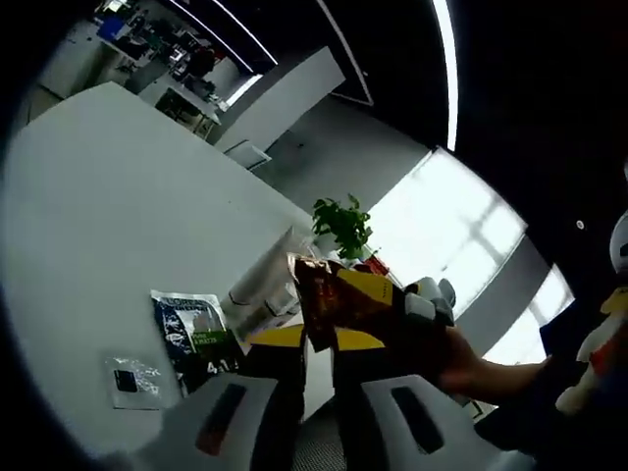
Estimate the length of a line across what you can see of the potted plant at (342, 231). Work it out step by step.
Real size ≈ 31.2 cm
Opposite edges: (338, 204), (346, 258)
Apparent size = sqrt((346 - 338)^2 + (258 - 204)^2) = 55 px
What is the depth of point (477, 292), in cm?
188.2
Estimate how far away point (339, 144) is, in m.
3.143
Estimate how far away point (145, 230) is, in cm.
25.7
